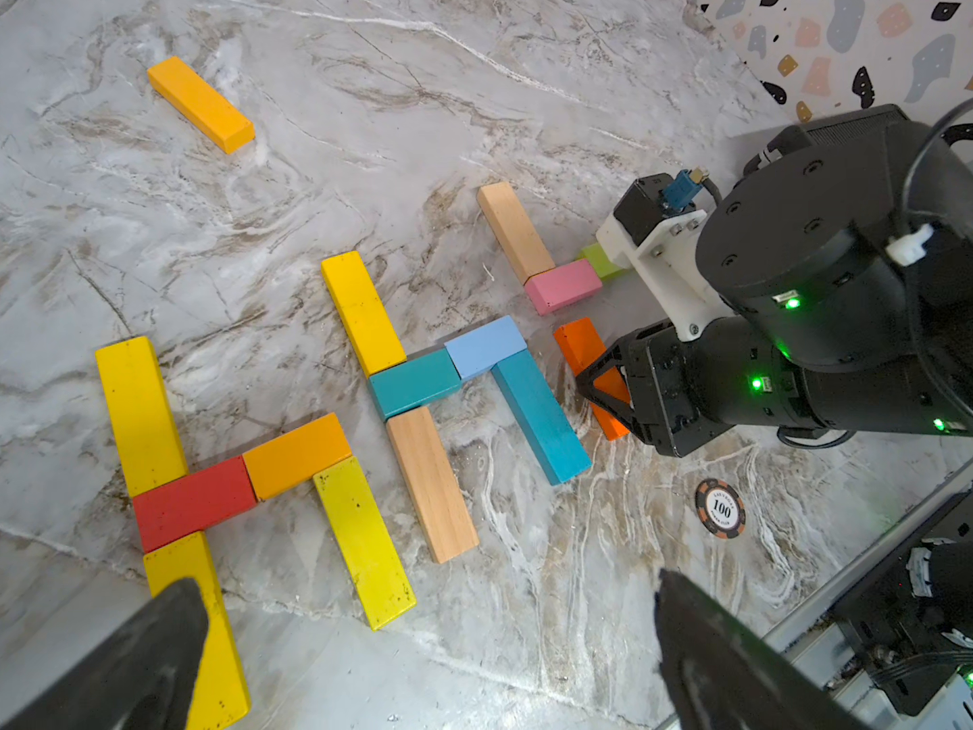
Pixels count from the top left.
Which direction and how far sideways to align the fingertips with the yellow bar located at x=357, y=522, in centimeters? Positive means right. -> -4.3
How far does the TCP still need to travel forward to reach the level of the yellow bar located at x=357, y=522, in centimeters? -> 13.6
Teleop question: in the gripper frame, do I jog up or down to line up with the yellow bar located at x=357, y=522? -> down
